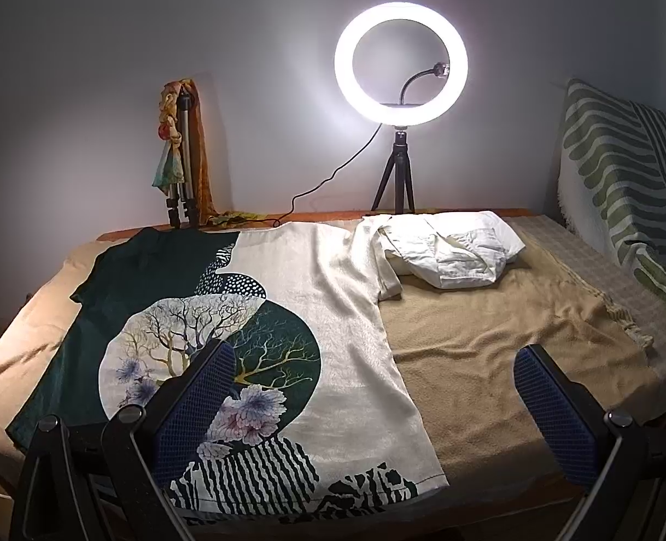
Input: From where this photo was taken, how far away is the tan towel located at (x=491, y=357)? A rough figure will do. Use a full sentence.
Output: By my estimate, the tan towel located at (x=491, y=357) is 358 millimetres from the camera.
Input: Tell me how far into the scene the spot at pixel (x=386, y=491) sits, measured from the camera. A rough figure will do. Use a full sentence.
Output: From where the picture was taken, the spot at pixel (x=386, y=491) is about 236 millimetres away.
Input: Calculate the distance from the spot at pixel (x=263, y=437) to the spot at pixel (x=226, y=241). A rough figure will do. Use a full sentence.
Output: Going straight from the spot at pixel (x=263, y=437) to the spot at pixel (x=226, y=241) covers 444 millimetres.
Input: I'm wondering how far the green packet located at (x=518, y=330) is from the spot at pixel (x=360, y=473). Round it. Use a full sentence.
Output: I can't see the green packet here.
